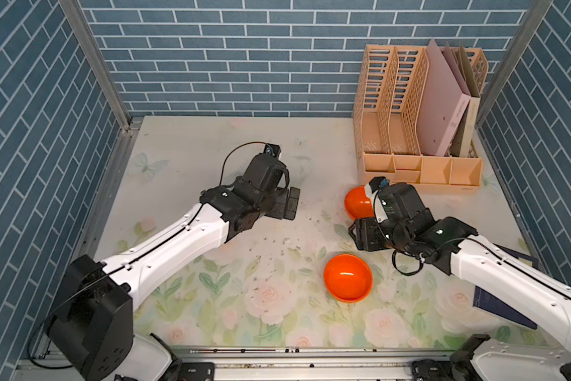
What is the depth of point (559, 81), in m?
0.908
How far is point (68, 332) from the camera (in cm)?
44.2
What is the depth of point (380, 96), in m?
1.181
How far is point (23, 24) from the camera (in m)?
0.793
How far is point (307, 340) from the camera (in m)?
0.809
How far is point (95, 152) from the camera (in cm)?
109.3
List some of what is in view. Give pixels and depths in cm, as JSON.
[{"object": "peach desk file organizer", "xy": [479, 63], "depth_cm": 104.5}, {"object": "brown folder", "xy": [462, 146], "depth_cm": 98.8}, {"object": "pink folder", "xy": [447, 101], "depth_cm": 89.5}]
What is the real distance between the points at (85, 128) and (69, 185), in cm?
17.1
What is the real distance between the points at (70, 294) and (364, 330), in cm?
62.0
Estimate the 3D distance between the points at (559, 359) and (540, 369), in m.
0.029
